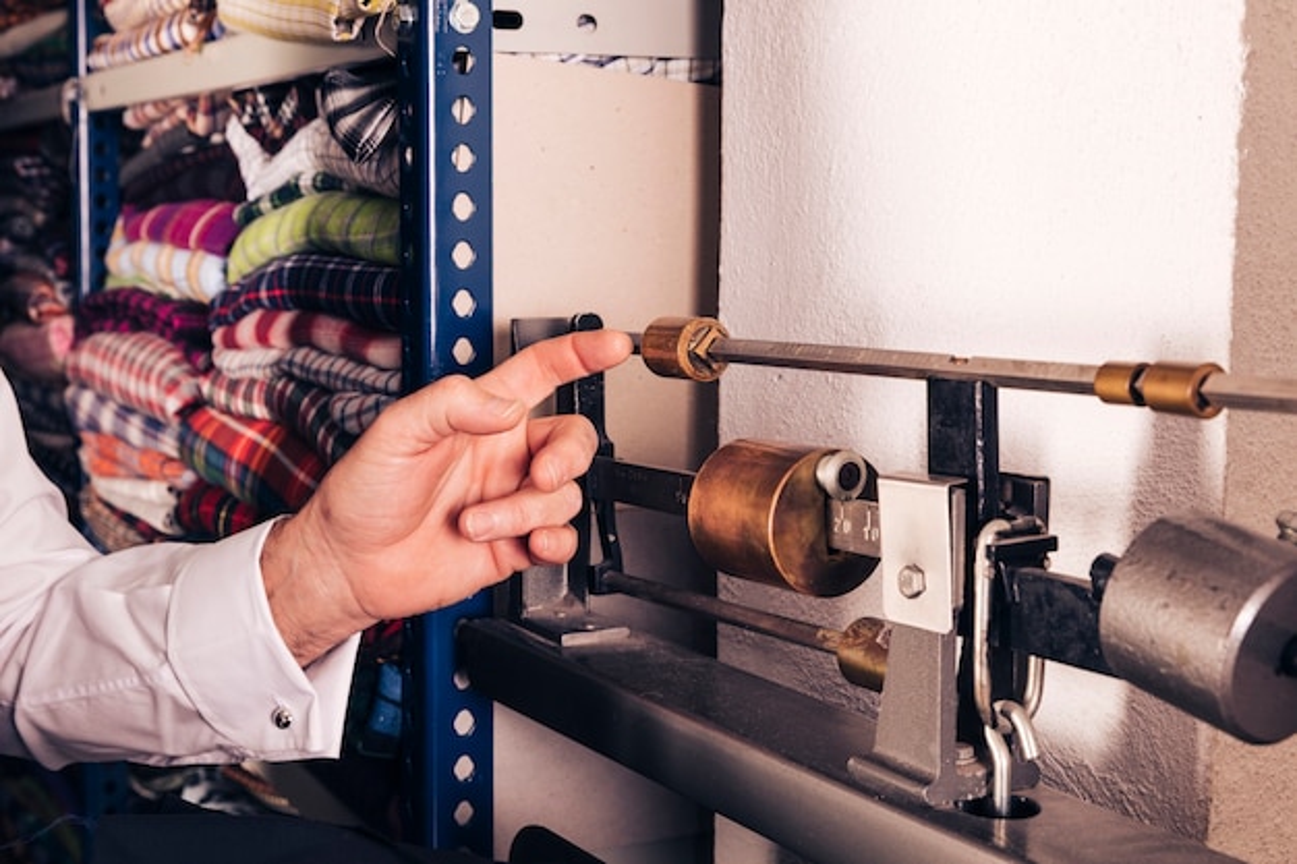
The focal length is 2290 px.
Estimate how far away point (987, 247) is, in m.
1.272
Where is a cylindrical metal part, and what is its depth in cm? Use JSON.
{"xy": [769, 519], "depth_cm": 119.5}
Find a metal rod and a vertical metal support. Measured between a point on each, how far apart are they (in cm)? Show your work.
Metal rod: pixel (910, 363), depth ~ 114.2 cm
Vertical metal support: pixel (983, 475), depth ~ 112.0 cm
Offset across the image ~ 6.4 cm
Depth offset = 114.2 - 112.0 = 2.2 cm
Total distance = sqrt(offset across the image**2 + depth offset**2) = sqrt(6.4**2 + 2.2**2) = 6.8 cm
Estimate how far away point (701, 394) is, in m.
1.575
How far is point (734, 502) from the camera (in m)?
1.225
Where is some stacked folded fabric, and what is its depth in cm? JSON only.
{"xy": [315, 266], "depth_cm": 171.5}
